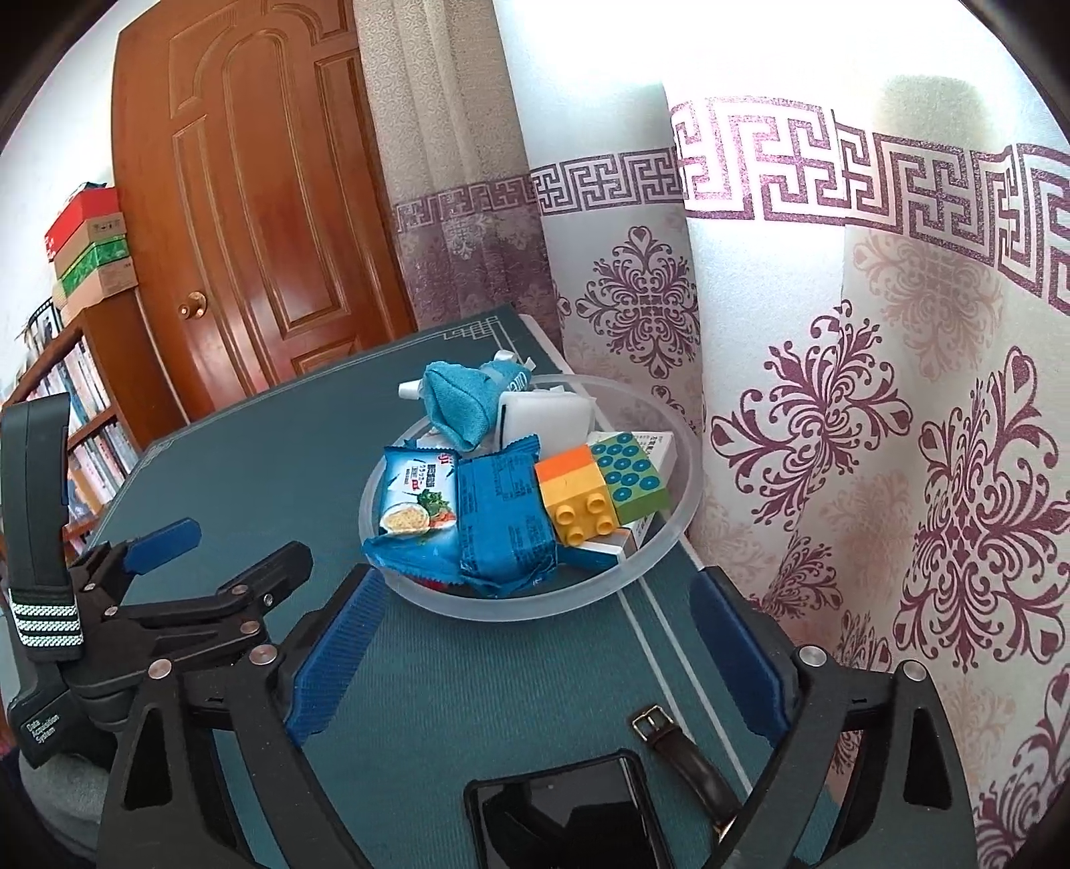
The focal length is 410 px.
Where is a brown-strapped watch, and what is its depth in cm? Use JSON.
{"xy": [683, 749], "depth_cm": 12.8}
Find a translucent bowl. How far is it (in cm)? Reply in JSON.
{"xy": [669, 535], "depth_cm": 19.5}
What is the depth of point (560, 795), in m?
0.13
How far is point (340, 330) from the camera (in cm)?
90.6
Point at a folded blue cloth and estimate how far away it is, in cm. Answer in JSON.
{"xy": [462, 402], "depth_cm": 24.9}
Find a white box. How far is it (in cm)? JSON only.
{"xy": [546, 415], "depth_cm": 25.3}
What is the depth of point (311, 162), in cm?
66.5
